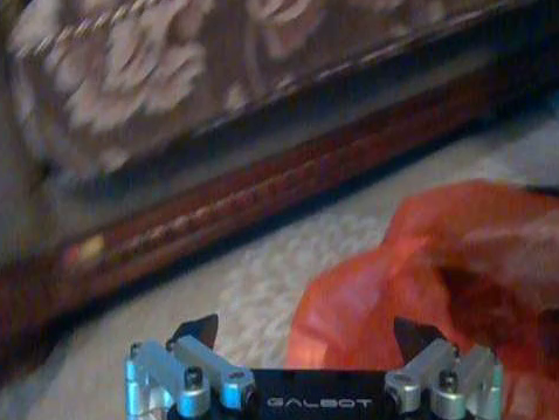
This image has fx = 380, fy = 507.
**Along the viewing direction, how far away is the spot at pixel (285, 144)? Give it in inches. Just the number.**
29.6

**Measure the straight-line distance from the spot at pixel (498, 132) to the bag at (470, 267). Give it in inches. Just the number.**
38.0

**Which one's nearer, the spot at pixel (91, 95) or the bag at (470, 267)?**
bag at (470, 267)

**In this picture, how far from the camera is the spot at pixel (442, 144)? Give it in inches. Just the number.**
40.7

